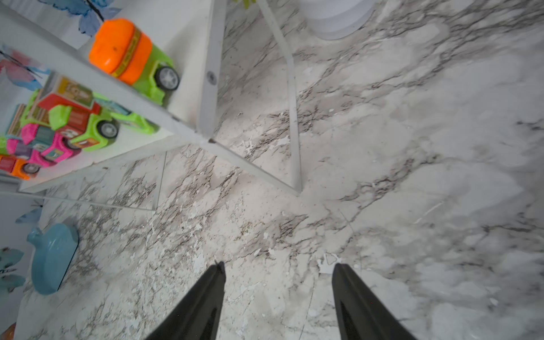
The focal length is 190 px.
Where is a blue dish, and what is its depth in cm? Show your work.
Location: (55, 244)
Edges: (51, 226), (58, 288)
Apparent span = √((58 − 51)² + (288 − 226)²) = 62 px
True span ≈ 14.6 cm
Distance = focal length × true span ÷ apparent span = 190 × 14.6 ÷ 62 = 44.7 cm
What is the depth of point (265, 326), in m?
0.215
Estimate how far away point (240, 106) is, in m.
0.331
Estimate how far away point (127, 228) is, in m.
0.379
